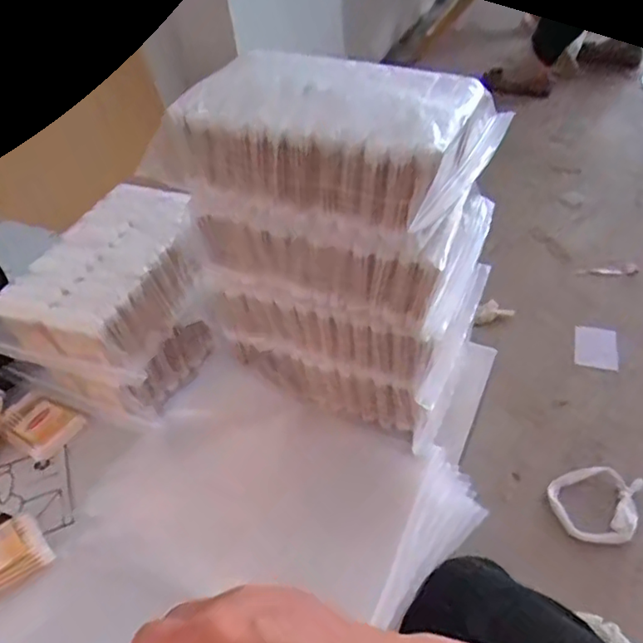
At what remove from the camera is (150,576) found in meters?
0.529

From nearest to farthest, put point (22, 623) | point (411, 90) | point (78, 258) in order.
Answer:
point (411, 90) < point (22, 623) < point (78, 258)

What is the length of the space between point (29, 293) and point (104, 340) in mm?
87

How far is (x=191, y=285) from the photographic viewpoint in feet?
1.976

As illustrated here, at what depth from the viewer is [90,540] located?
538 mm

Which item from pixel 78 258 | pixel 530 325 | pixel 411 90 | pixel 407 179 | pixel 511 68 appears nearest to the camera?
pixel 407 179

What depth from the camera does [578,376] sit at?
1227 millimetres

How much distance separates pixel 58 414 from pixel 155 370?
109 mm

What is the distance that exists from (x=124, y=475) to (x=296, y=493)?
15.9 cm

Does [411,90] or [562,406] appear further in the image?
[562,406]

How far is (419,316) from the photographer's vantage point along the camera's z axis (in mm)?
468

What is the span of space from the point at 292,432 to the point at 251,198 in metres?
0.220

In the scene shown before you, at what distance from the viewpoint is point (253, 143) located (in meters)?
0.426

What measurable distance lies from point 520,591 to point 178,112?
0.427m

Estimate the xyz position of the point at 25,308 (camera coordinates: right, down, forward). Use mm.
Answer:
(-250, -11, 520)

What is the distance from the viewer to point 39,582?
1.701 ft

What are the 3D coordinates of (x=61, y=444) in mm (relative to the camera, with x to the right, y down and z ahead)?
(-255, 121, 604)

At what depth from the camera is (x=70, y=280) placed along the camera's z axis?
54.6cm

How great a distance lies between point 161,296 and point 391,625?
34.3cm

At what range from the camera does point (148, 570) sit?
0.531 m

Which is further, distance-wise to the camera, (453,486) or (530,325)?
(530,325)

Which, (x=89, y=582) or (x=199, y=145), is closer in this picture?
(x=199, y=145)

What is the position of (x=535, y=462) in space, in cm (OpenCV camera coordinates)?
(38.6, 25.4, 111.2)
